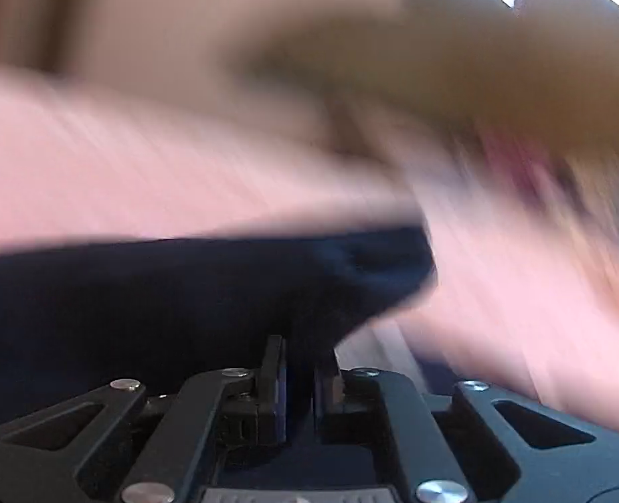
The estimated depth of the spot at (224,415) from the camera is 92 mm.
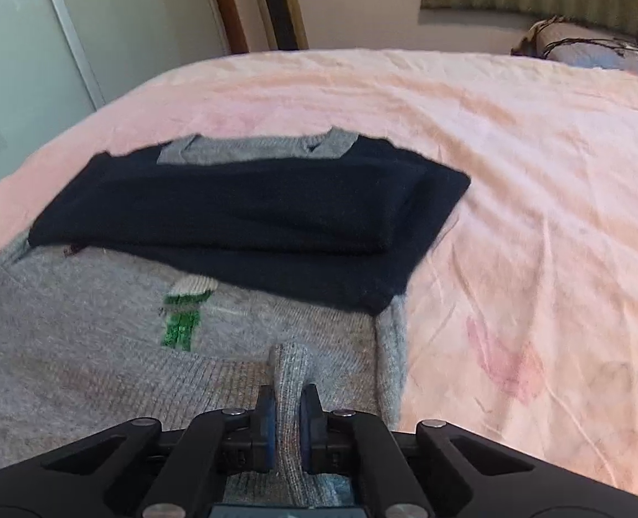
The estimated depth of the spot at (353,95) from the camera is 461 mm.
